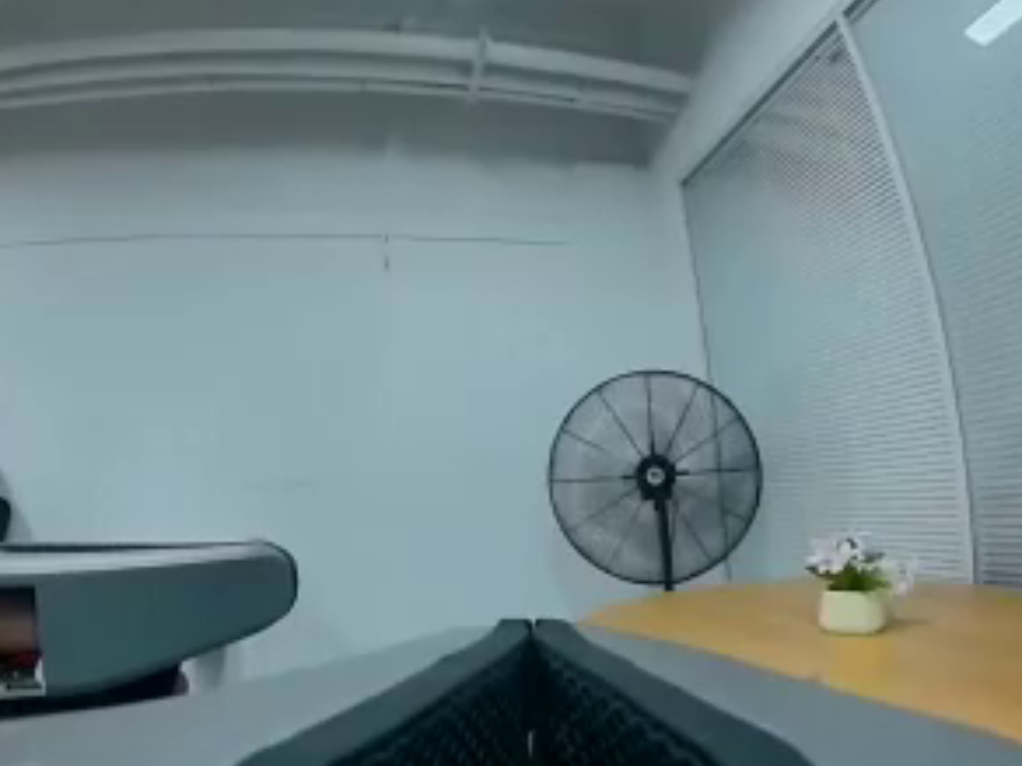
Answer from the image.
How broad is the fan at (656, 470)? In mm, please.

788 mm

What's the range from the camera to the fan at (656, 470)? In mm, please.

1913 mm

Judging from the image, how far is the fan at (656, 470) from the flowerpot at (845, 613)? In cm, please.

109.9 cm

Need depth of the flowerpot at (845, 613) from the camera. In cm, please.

81.9 cm

